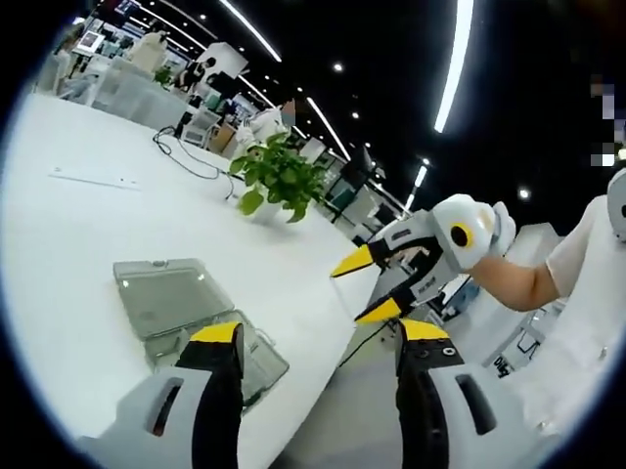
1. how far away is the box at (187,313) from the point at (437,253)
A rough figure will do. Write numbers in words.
thirteen inches
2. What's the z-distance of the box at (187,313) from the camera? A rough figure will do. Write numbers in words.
eight inches
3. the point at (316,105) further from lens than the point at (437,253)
yes
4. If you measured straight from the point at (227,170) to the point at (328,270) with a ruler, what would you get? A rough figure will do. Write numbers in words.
twenty-eight inches
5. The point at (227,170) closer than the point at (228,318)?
no
